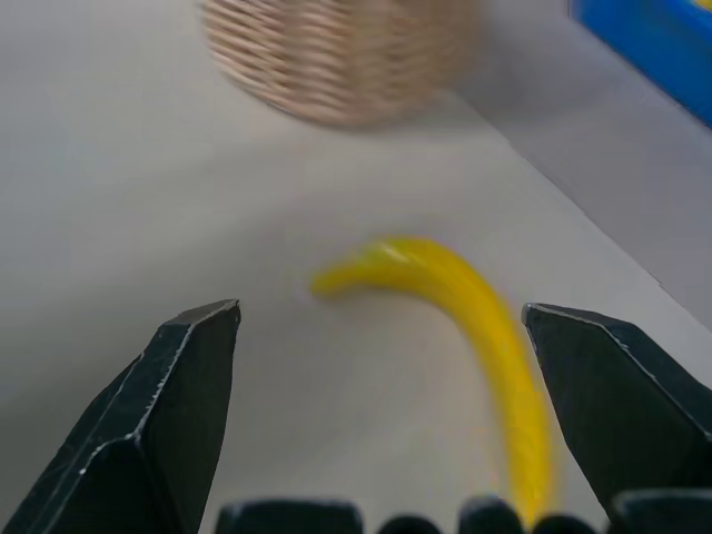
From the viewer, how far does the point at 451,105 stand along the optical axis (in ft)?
1.048

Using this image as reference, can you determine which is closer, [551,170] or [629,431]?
[629,431]

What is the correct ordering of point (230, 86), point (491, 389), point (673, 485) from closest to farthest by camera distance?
point (673, 485) < point (491, 389) < point (230, 86)

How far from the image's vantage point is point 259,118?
28.9cm

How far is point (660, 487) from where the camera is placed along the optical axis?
6.3cm

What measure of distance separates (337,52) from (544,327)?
0.209 metres

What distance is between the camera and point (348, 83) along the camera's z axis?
26.6 cm

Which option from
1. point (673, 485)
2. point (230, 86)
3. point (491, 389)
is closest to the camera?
point (673, 485)

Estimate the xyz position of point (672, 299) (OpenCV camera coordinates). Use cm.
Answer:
(19.6, 2.1, 26.7)

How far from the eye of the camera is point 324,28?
234mm

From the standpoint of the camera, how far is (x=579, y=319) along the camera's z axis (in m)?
0.082

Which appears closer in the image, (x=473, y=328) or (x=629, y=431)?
(x=629, y=431)

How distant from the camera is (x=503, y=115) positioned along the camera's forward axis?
1.064ft

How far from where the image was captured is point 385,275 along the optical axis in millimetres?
233

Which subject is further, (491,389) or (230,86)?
(230,86)

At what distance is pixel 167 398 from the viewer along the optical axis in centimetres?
6.3

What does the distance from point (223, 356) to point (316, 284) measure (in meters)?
0.144

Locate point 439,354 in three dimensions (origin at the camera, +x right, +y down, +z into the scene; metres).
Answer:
(0.044, 0.045, 0.222)

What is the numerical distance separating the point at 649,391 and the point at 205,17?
0.981ft

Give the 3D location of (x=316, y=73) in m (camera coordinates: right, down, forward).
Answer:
(-0.021, -0.114, 0.259)

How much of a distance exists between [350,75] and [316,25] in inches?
1.44

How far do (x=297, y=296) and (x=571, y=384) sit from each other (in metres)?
0.158

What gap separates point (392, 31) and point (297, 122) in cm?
8.3
